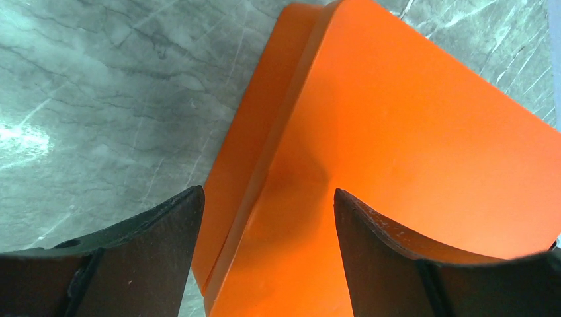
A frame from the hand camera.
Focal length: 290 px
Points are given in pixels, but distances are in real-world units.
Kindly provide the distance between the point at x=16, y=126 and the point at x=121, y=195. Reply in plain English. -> The vector from the point at x=16, y=126 to the point at x=121, y=195 has a length of 6.3 cm.
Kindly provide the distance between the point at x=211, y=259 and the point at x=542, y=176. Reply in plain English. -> The vector from the point at x=211, y=259 to the point at x=542, y=176 has a length of 26.6 cm.
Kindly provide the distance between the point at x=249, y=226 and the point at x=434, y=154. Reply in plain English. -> The vector from the point at x=249, y=226 to the point at x=434, y=154 has a length of 12.3 cm.
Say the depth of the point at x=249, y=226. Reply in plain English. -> The estimated depth of the point at x=249, y=226 from the camera is 15.0 cm.
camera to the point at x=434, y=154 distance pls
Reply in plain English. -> The point at x=434, y=154 appears at a camera distance of 17.8 cm.
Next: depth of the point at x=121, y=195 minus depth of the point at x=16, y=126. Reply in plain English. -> Subtracting the depth of the point at x=16, y=126 from that of the point at x=121, y=195 gives 4.3 cm.
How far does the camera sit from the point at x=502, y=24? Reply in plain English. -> The point at x=502, y=24 lies at roughly 31.0 cm from the camera.
